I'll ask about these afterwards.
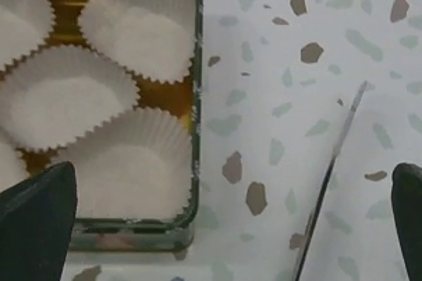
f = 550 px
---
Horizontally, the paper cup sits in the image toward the left.
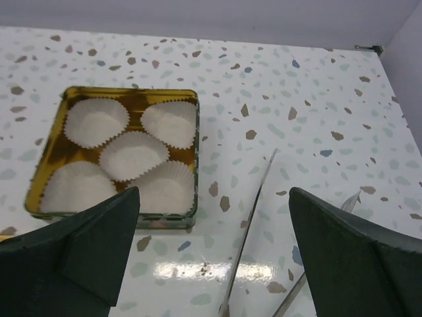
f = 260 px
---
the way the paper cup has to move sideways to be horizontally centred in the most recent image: right.
